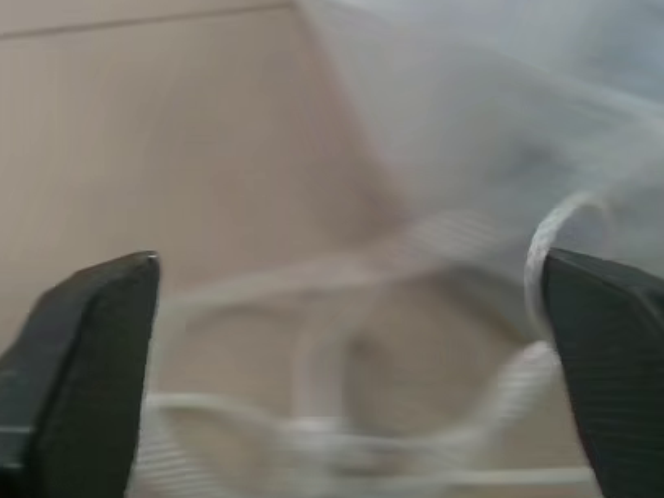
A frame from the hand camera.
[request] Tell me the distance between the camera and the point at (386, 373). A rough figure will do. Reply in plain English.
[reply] Roughly 6 in from the viewpoint.
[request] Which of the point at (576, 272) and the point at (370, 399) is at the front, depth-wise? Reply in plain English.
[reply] That's the point at (576, 272).
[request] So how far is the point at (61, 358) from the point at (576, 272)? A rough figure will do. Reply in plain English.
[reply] Approximately 3 in.
